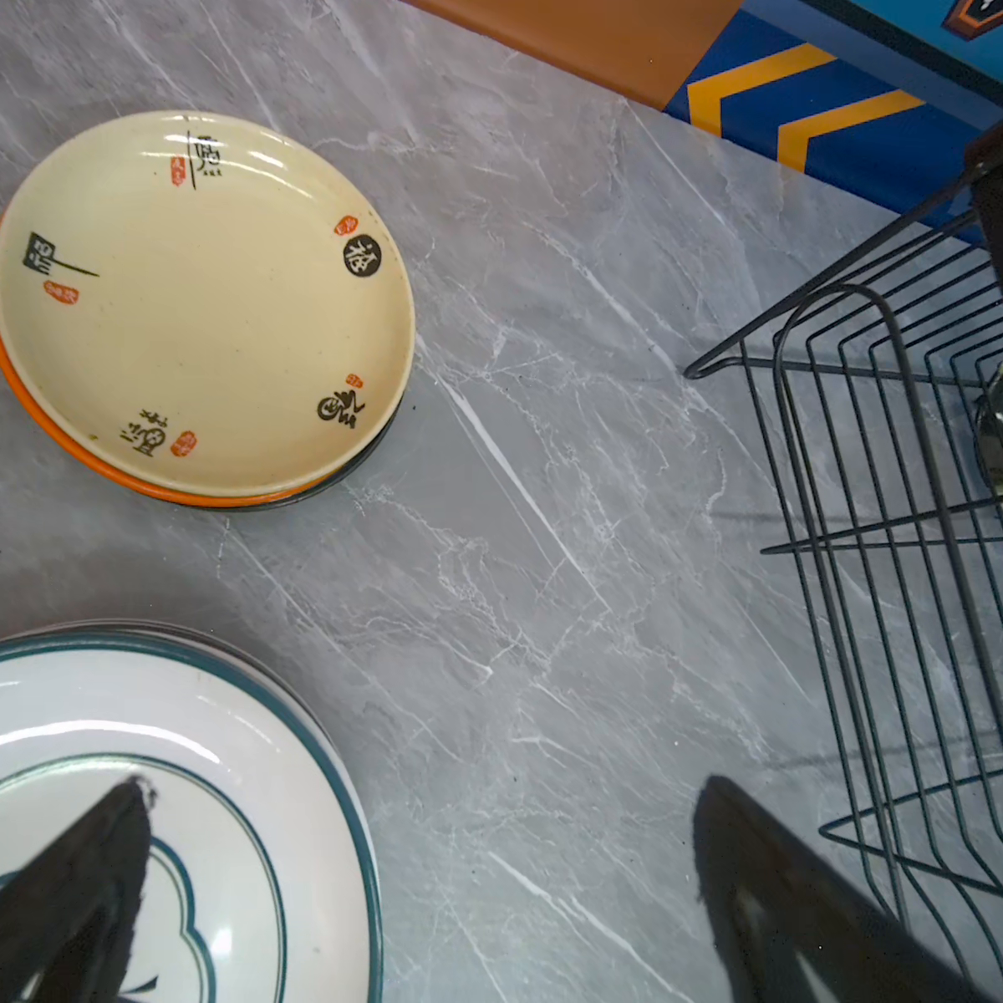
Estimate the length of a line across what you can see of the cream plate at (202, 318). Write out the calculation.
Actual size ≈ 15.4 cm
Edges: (154, 485), (248, 123)
Apparent size = sqrt((248 - 154)^2 + (485 - 123)^2) = 374 px
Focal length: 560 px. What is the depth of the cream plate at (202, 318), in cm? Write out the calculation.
Distance = focal length * actual size / apparent size = 560 * 15.4 / 374 = 23.1 cm
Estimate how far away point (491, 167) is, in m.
0.326
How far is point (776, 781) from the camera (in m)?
0.279
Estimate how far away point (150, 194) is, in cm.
23.1
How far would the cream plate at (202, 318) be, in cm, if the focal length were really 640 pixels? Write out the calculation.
Distance = focal length * actual size / apparent size = 640 * 15.4 / 374 = 26.4 cm
